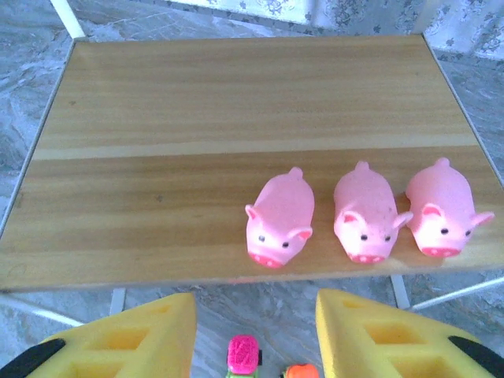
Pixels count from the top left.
The longest side of the pink pig at pixel (279, 226) is approximately 4.5 centimeters.
The span of the pink pig at pixel (279, 226) from edge to edge is 3.1 centimeters.
Along the camera's viewing axis, the pink toy at pixel (445, 220) is 14.5 centimeters out.
Out of the pink pig at pixel (279, 226) and the white shelf leg at pixel (27, 307), the one further from the camera is the white shelf leg.
